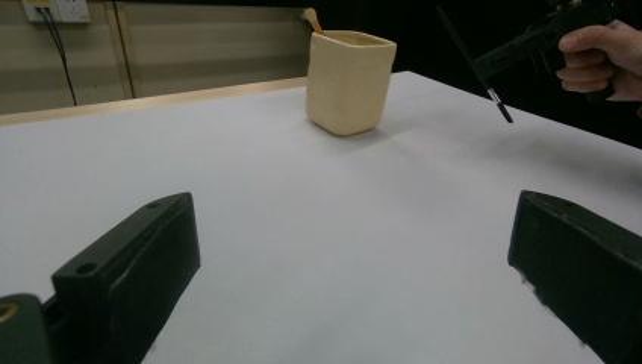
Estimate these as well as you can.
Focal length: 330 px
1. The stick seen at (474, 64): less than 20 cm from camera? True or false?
False
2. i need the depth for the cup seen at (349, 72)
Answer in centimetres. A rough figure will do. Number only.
36
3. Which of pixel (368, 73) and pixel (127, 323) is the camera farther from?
pixel (368, 73)
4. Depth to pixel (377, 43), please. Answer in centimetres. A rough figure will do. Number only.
40
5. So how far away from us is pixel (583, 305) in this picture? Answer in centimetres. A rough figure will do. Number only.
8
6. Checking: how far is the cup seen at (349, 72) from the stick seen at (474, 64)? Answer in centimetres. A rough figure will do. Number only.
15
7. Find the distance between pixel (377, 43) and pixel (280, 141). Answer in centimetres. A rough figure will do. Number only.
17
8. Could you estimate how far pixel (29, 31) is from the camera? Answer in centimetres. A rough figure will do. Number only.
107
